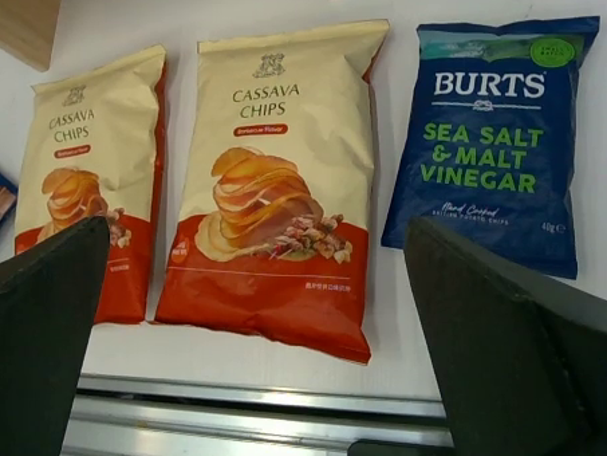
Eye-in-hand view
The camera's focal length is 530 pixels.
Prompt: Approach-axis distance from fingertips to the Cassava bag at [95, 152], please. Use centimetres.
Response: 26.6 centimetres

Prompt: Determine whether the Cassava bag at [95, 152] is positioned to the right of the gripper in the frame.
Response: Nope

